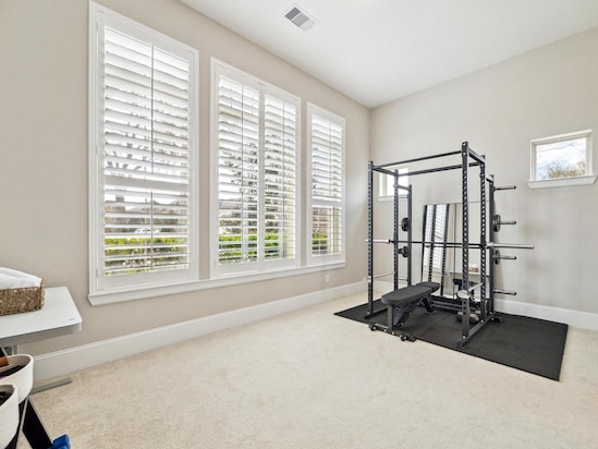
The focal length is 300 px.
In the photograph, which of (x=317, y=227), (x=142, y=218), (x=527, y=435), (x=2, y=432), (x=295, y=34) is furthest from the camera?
(x=317, y=227)

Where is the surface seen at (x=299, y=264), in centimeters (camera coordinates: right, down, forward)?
(1, 52, 385)

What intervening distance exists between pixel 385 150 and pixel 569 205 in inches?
100

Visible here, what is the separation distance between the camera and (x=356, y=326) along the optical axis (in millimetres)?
3131

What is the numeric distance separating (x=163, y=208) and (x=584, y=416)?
10.6 feet

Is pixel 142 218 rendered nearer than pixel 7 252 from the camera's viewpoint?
No

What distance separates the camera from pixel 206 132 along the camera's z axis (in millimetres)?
2942

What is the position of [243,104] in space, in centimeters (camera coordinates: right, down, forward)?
(-59, -130, 324)

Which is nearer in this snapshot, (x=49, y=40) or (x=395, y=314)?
(x=49, y=40)

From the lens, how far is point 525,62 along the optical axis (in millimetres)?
3406

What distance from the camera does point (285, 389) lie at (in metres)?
1.93

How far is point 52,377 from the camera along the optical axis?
2140 mm

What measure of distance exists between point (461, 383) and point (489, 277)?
182 cm

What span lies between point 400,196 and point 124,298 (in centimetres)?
380

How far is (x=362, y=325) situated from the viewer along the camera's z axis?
3159 millimetres

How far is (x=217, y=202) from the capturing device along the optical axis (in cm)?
299

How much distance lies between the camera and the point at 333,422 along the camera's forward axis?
160cm

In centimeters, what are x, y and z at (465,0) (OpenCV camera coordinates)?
(154, -206, 267)

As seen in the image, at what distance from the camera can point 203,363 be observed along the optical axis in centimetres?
232

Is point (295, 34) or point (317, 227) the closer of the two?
point (295, 34)

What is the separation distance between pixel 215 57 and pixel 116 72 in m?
0.99

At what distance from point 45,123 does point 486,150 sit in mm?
4473

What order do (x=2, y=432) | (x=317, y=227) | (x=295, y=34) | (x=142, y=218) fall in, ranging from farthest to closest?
(x=317, y=227) → (x=295, y=34) → (x=142, y=218) → (x=2, y=432)
